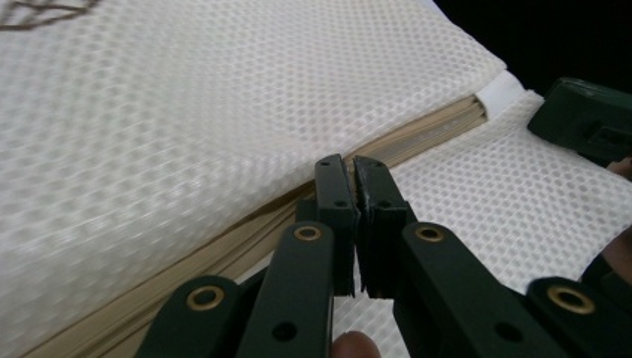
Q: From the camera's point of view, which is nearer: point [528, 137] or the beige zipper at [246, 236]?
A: the beige zipper at [246, 236]
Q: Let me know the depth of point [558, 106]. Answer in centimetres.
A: 13.7 centimetres
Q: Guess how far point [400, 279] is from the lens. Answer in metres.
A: 0.077 metres
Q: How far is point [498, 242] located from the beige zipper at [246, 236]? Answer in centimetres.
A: 9.6 centimetres
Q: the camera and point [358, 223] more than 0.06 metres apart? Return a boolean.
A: true
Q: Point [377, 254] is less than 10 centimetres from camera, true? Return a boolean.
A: true
